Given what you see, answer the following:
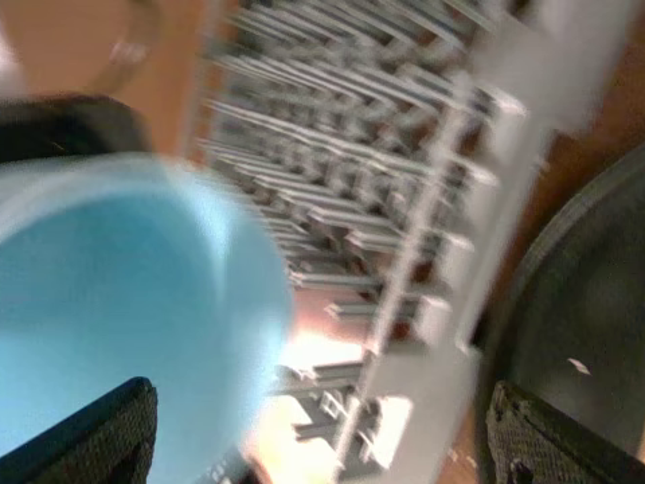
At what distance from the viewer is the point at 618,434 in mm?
235

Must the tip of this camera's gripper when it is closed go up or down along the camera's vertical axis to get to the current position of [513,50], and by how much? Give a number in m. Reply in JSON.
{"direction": "up", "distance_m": 0.135}

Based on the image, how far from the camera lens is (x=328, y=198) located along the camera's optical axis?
45.7cm

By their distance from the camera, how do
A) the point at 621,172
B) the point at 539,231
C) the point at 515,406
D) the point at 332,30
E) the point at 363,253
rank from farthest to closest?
the point at 332,30 > the point at 363,253 > the point at 539,231 > the point at 621,172 > the point at 515,406

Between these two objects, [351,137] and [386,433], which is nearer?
[386,433]

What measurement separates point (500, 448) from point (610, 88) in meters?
0.25

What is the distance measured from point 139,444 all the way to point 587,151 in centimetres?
28.0

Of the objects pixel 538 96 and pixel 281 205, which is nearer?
pixel 538 96

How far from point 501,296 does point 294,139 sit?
32.2cm

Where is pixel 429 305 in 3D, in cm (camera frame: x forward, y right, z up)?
(27.0, 6.6, -3.9)

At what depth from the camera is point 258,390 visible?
0.12 metres

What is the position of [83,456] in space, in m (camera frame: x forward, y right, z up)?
(0.068, -0.037, -0.034)

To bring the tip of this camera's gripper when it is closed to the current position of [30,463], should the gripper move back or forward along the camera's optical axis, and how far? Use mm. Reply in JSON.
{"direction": "back", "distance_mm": 36}

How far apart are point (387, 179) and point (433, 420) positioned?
201 millimetres

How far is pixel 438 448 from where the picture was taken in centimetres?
31.4

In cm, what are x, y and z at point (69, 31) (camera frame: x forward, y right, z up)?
(68.0, -40.1, 33.3)

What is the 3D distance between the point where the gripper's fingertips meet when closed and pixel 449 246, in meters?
0.19

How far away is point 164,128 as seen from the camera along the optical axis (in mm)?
792

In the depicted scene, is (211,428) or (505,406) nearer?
(505,406)

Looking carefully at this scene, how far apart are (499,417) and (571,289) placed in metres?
0.21

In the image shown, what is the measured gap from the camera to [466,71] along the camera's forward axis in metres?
0.22

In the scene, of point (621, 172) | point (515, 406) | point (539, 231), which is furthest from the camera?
point (539, 231)

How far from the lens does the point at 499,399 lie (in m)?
0.09

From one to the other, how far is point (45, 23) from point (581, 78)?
0.75 meters

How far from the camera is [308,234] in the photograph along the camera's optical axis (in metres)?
0.47

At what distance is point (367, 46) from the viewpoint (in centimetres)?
43.0

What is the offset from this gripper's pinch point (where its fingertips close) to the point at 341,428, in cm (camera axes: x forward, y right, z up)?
(17.7, 1.3, -8.2)
